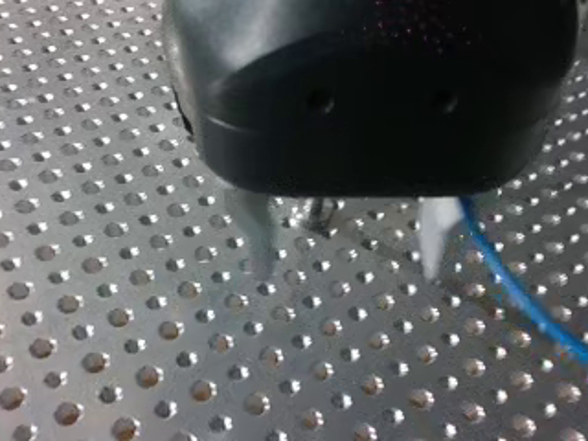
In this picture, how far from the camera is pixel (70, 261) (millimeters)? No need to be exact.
231 mm.
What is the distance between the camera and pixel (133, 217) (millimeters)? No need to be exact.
251 mm.
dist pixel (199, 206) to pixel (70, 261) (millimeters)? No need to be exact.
60 mm.
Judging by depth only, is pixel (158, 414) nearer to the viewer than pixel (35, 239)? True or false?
True.
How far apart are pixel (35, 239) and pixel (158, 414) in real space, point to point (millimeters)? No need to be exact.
94 mm.
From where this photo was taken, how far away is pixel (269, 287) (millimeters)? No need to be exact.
236 mm.
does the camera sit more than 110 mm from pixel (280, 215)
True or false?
True.
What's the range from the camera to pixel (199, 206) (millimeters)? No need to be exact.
261 mm.
